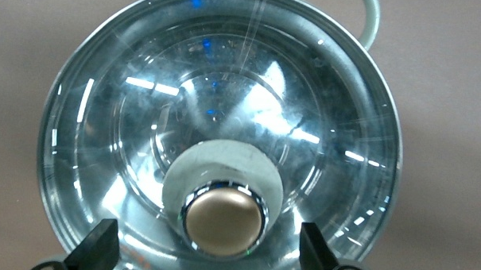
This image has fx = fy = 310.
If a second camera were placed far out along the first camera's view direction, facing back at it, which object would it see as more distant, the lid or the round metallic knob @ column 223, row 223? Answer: the round metallic knob
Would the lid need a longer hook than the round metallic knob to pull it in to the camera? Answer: yes
